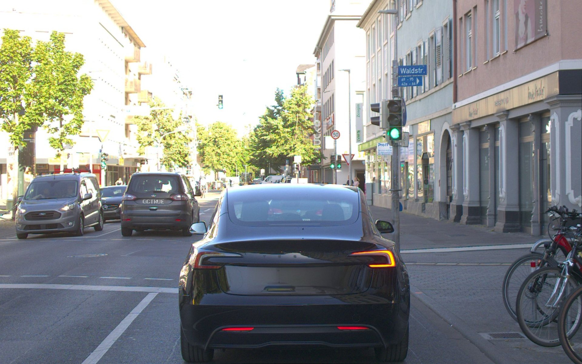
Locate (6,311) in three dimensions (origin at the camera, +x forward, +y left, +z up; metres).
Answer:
(11.73, 3.20, -1.50)

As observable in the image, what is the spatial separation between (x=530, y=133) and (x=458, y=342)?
1863 centimetres

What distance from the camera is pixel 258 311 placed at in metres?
7.40

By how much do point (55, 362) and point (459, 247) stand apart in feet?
50.2

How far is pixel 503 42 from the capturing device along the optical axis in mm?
29626

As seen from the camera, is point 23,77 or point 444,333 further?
point 23,77

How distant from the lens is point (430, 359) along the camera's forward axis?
8.78 metres

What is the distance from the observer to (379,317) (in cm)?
747

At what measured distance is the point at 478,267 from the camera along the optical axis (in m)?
17.4

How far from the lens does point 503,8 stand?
29606 millimetres

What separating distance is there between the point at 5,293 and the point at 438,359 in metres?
6.88

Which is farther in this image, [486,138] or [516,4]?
[486,138]

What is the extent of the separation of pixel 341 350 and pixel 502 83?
23.2 meters

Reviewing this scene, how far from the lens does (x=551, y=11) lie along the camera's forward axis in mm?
24092

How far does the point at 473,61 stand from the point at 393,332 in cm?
2750

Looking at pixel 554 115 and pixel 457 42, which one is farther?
pixel 457 42

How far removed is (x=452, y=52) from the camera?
37.5 meters

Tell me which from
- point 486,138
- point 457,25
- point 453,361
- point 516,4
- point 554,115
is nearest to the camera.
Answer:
point 453,361

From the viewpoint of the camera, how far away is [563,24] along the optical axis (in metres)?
23.3

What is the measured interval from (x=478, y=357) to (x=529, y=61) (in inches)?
726

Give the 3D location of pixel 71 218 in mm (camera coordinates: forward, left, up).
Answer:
(28410, 5946, -1080)

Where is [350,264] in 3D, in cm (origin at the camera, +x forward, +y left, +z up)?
(743, -44, -61)

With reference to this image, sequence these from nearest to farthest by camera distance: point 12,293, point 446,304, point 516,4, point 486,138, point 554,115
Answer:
point 446,304 → point 12,293 → point 554,115 → point 516,4 → point 486,138
